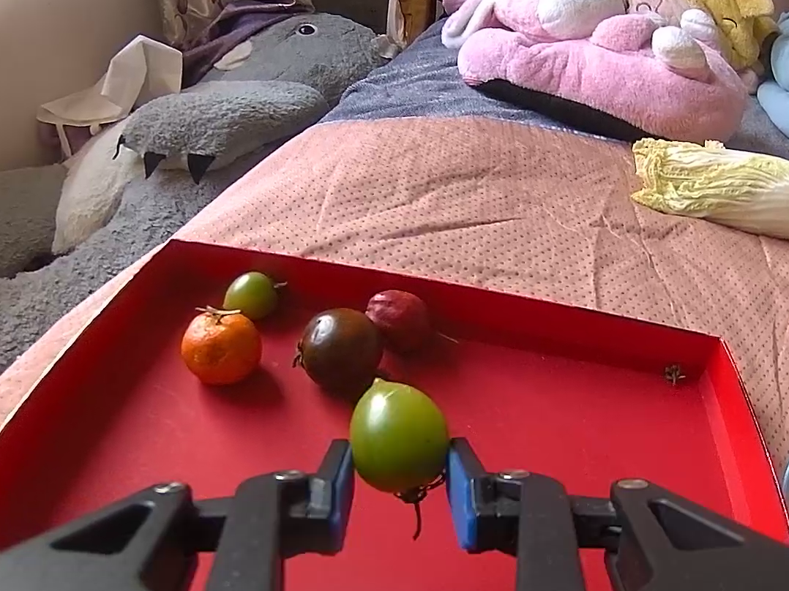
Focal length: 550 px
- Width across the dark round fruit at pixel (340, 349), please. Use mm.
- 39 mm.
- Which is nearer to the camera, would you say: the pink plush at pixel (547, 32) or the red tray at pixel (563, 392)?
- The red tray.
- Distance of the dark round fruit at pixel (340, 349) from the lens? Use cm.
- 25.2 cm.
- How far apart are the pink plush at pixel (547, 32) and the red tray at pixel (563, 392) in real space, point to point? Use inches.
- 19.8 in.
